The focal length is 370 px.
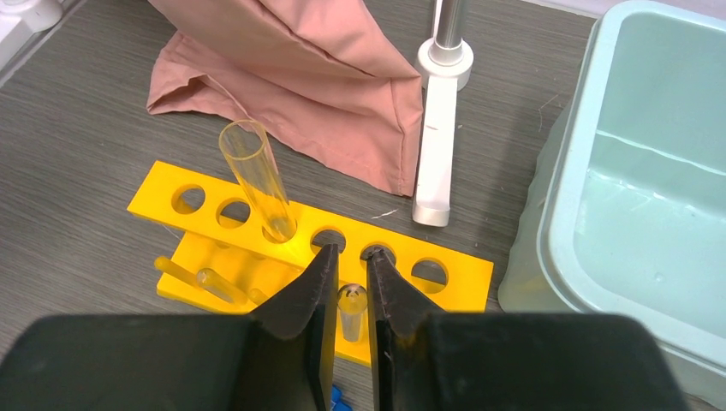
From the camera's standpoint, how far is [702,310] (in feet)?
0.966

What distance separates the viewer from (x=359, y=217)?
0.329 m

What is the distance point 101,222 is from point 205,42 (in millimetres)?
183

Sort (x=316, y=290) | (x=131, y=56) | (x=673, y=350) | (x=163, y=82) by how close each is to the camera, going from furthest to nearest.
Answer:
(x=131, y=56) > (x=163, y=82) > (x=673, y=350) > (x=316, y=290)

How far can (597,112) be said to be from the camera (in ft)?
0.650

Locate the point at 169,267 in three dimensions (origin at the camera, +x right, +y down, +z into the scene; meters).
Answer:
(-0.121, 0.037, 0.236)

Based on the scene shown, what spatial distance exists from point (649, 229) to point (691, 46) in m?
0.154

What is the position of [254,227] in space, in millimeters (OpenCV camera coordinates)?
(-64, 11, 229)

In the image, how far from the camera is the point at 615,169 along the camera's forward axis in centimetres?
33.2

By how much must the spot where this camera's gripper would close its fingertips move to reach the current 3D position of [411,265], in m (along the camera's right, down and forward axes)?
(0.034, 0.014, 0.070)

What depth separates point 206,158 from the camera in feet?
1.156

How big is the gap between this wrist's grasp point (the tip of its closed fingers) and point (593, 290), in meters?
0.107

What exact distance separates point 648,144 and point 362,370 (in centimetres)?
29.7

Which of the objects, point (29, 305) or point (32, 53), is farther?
point (32, 53)

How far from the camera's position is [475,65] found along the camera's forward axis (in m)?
0.400

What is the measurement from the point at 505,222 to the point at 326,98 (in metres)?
0.193

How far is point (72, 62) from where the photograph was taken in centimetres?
40.0

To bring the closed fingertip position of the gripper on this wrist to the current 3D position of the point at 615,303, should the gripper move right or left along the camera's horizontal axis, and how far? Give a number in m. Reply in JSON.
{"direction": "right", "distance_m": 0.113}

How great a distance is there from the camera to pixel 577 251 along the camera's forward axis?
1.028ft

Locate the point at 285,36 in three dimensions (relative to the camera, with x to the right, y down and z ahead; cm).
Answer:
(-4.5, -10.8, 22.8)

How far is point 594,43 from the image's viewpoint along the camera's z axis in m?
0.221

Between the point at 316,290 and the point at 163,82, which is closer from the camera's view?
the point at 316,290

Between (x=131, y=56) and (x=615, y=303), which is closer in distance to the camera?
(x=615, y=303)

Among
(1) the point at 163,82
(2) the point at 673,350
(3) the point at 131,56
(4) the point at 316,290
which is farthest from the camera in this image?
(3) the point at 131,56

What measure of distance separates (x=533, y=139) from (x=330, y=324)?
33.4 centimetres

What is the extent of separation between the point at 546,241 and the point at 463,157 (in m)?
0.195

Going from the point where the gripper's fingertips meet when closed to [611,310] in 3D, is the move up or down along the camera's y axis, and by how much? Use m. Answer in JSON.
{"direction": "down", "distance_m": 0.024}
